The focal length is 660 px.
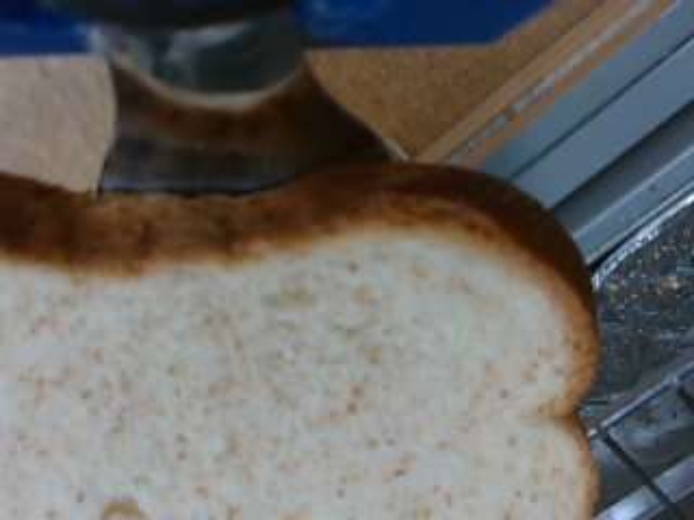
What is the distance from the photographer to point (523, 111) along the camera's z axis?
0.576 feet

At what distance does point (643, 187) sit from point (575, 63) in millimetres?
36

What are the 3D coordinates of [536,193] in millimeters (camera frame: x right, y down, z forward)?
(49, -17, 182)

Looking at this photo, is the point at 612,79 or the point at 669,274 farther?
the point at 669,274

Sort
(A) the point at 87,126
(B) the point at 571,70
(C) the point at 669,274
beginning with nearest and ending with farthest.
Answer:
(B) the point at 571,70 → (C) the point at 669,274 → (A) the point at 87,126

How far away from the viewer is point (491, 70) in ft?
0.770

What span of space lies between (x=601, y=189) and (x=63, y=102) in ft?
0.570

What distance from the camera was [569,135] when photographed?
0.177m

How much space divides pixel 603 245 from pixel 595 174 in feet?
0.064

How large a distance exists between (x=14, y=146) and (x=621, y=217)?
0.198 metres

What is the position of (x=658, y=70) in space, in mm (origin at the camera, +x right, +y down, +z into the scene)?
(77, -48, 170)

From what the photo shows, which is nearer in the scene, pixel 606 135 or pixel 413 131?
pixel 606 135

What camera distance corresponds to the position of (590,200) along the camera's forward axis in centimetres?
17.9

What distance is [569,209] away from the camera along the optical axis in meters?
0.182

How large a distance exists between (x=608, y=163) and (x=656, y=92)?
0.021 m

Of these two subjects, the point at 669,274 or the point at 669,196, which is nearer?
the point at 669,196

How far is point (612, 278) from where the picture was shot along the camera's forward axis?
19.5 cm

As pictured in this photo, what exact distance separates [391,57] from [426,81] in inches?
0.60

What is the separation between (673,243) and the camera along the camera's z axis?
0.631 feet

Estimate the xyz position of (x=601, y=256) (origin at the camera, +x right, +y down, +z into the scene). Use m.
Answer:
(0.066, 0.000, 0.180)

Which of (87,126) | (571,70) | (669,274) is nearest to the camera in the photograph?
(571,70)

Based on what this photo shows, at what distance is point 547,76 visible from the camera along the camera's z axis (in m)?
0.173

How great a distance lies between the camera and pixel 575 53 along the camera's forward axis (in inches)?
6.72
